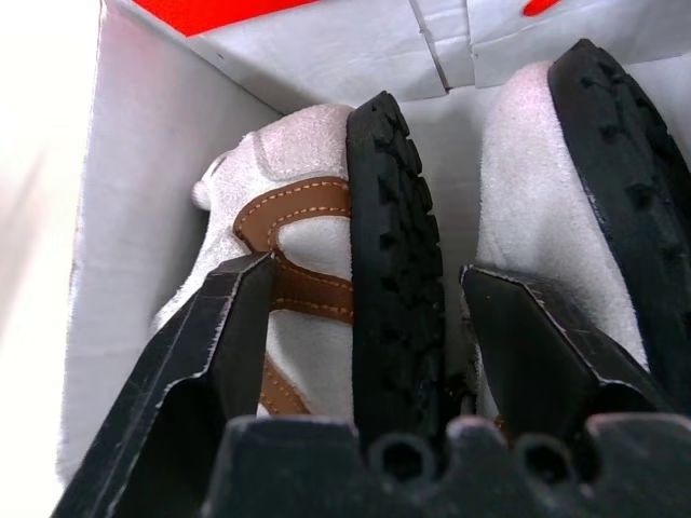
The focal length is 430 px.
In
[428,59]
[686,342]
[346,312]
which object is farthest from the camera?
[428,59]

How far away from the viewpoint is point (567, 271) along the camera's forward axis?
85 mm

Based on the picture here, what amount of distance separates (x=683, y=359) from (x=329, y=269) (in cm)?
7.1

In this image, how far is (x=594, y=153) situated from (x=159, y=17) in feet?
0.404

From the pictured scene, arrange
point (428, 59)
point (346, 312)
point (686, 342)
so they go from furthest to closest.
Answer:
point (428, 59) > point (346, 312) > point (686, 342)

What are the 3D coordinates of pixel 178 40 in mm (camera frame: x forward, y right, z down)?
(136, -52, -70)

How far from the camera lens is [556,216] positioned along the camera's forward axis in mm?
88

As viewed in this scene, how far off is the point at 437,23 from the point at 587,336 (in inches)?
3.62

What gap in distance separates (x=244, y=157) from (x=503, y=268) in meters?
0.076

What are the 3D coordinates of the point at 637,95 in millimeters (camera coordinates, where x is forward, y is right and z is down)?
(94, 66, -36)

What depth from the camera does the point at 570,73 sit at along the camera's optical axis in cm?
9.4

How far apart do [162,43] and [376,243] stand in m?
0.096

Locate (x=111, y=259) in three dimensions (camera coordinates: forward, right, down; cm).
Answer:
(11.5, -6.2, 0.1)

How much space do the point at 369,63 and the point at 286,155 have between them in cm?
4.8

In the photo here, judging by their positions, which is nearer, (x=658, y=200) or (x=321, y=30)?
(x=658, y=200)

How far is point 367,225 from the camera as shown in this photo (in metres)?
0.101

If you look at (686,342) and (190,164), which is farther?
(190,164)

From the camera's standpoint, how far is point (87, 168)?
11.0 centimetres

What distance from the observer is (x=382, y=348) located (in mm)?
93

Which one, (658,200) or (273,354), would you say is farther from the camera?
(273,354)

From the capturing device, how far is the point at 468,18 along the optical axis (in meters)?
0.112

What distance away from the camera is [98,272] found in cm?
11.1

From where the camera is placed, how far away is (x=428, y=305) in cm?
11.0
